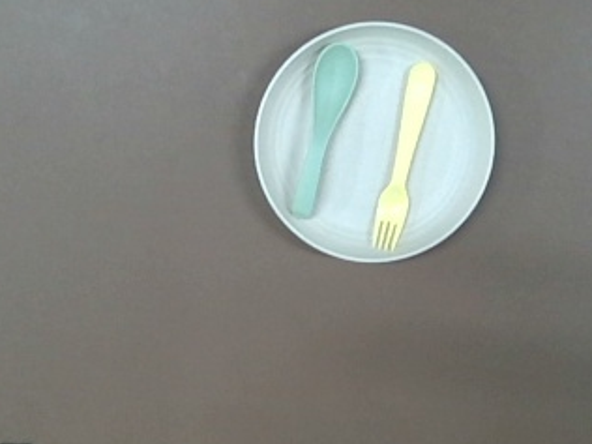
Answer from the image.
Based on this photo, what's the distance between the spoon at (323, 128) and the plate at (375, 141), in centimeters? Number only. 5
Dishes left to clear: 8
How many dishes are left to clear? There are 8 dishes left to clear.
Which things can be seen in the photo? Spoon, fork, plate
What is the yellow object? The yellow object is a fork.
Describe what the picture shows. A green spoon and a yellow fork rest on a round, pale plate on a plain brownish surface.
